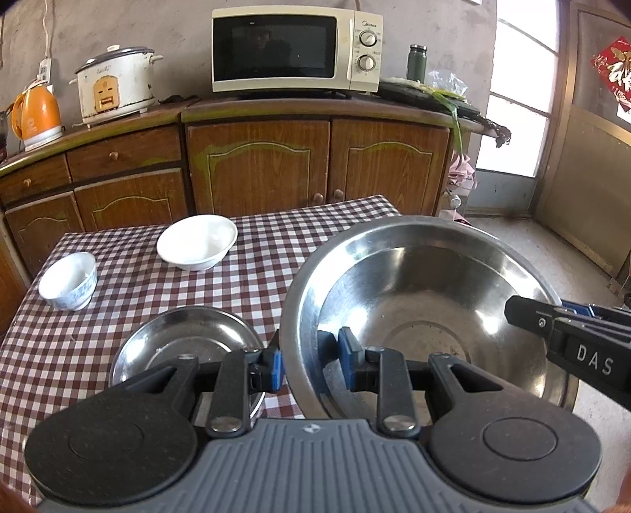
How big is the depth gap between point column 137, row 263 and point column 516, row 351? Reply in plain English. Subtracting the depth of point column 516, row 351 from that of point column 137, row 263 gives 0.365 m.
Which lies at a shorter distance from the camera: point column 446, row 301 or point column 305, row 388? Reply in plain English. Comparing point column 446, row 301 and point column 305, row 388, the smaller distance from the camera belongs to point column 305, row 388.
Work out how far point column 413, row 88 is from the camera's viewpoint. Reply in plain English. Point column 413, row 88 sits 0.743 m from the camera.
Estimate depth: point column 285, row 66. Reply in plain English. Measured from the camera, point column 285, row 66 is 0.640 m away.
